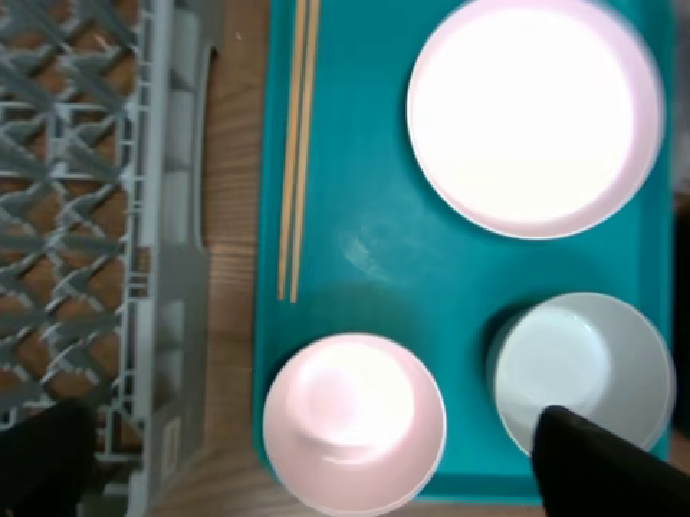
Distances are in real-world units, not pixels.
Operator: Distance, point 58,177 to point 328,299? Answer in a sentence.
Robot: The segment joining point 58,177 and point 328,299 has a length of 8.7 inches.
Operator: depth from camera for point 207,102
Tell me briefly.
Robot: The z-distance from the camera to point 207,102 is 14.0 inches.
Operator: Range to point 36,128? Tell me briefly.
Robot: The distance between the lens and point 36,128 is 13.1 inches.
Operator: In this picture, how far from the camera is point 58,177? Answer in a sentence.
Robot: From the look of it, point 58,177 is 13.0 inches from the camera.
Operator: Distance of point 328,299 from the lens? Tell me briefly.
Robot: The image puts point 328,299 at a depth of 13.9 inches.
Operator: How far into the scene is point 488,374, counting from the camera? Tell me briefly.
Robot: Measured from the camera, point 488,374 is 13.5 inches away.
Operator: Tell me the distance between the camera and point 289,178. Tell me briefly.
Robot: Along the camera's viewing axis, point 289,178 is 13.9 inches out.
